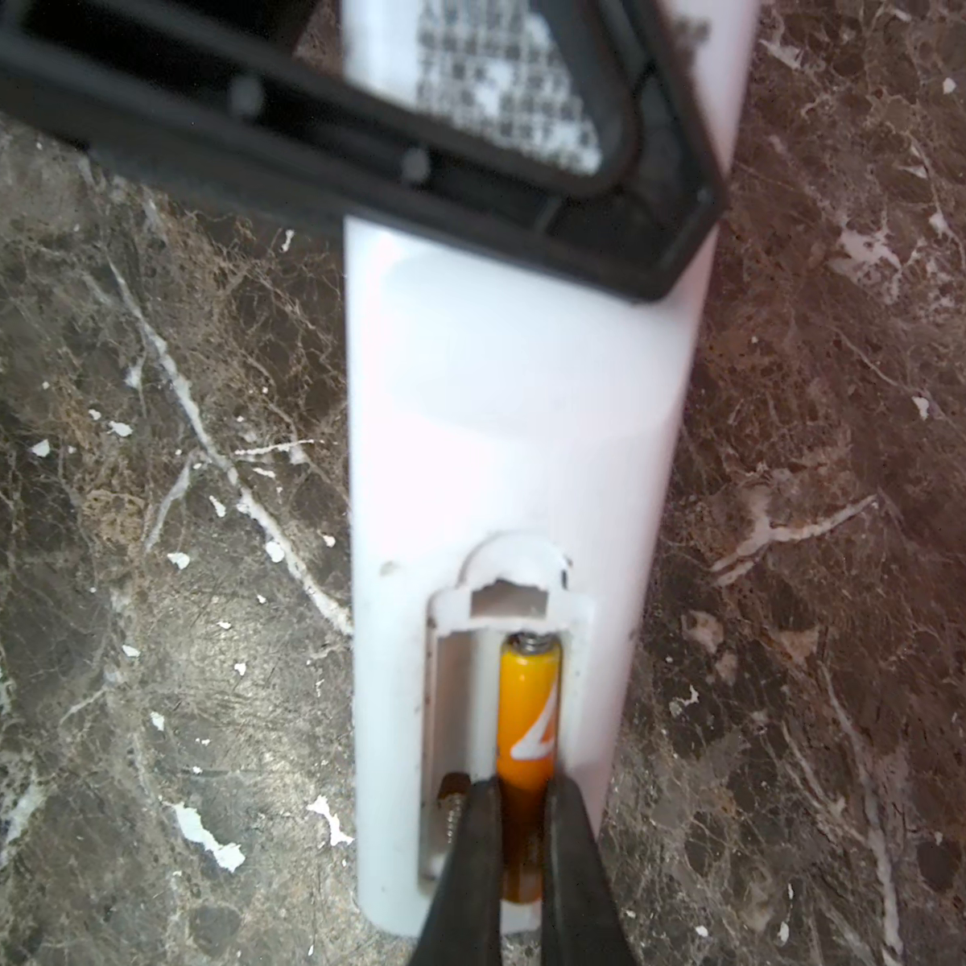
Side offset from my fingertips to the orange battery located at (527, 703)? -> right 0.3 centimetres
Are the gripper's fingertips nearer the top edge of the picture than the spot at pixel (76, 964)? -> yes
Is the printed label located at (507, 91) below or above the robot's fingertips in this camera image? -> above
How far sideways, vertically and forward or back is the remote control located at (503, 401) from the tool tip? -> left 0.0 centimetres; up 6.8 centimetres; forward 0.2 centimetres
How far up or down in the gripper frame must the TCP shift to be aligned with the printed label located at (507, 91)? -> up 9.7 centimetres
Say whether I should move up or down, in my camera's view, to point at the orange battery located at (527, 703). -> up
